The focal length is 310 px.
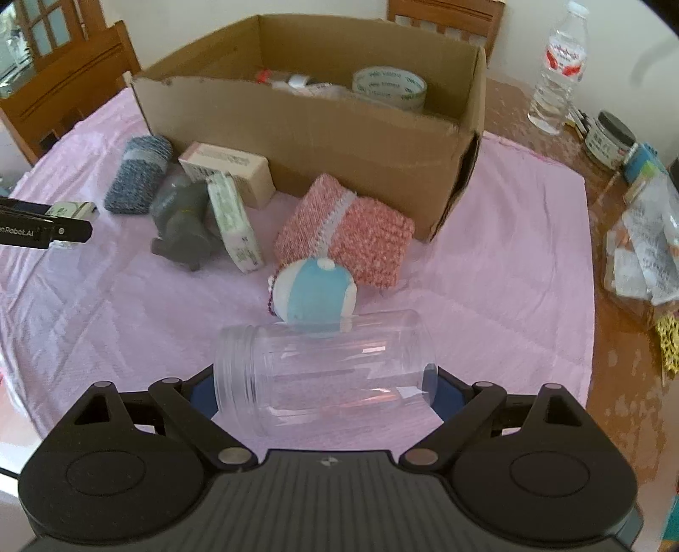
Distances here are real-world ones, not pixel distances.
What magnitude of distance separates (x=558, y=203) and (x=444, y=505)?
34.2 centimetres

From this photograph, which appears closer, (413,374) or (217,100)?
(413,374)

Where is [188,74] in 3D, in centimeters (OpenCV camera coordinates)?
(-15.0, -23.0, 25.4)

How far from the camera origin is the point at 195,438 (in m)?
0.060

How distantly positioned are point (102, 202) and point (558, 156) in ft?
1.840

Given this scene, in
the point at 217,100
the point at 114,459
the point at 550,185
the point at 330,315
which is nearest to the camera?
the point at 114,459

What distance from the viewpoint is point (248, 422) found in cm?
10.5

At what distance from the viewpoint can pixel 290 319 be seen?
0.540 ft

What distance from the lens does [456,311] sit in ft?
0.674

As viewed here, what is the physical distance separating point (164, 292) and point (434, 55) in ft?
1.174

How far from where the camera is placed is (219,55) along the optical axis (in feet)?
0.905

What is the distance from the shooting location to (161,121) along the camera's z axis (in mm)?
230

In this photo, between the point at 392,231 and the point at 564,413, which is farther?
the point at 392,231

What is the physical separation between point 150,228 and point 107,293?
0.069 metres

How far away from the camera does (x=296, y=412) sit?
0.355 feet

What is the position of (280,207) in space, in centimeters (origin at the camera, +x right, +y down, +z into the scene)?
(-4.0, -6.8, 25.0)

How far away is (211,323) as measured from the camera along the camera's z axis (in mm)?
202

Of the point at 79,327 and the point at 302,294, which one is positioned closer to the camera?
the point at 302,294

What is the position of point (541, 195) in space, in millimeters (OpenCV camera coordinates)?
(223, -100, 267)

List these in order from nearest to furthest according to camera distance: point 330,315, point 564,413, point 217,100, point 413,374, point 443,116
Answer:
point 564,413 → point 413,374 → point 330,315 → point 217,100 → point 443,116

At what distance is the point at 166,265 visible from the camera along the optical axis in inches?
8.83

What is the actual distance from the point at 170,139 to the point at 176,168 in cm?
3.5

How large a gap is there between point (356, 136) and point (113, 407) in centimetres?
18.0
